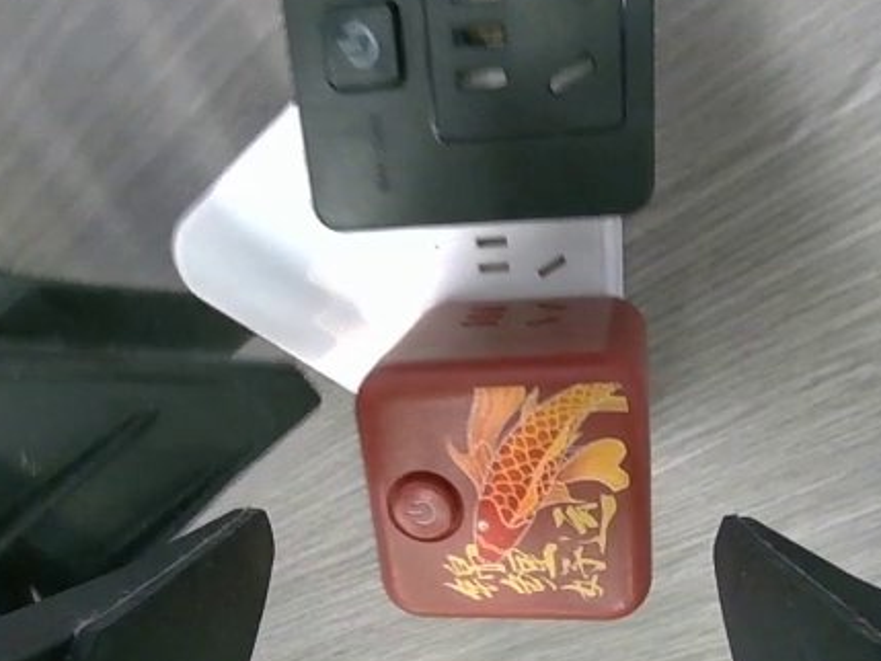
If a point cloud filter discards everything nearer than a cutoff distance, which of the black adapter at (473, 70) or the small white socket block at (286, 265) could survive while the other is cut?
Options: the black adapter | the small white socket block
the small white socket block
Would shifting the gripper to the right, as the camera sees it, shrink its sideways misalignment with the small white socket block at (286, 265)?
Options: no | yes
no
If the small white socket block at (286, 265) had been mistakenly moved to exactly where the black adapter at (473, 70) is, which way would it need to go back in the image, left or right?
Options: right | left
left
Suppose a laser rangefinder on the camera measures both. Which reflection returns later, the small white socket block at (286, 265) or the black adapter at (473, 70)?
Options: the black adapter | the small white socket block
the small white socket block
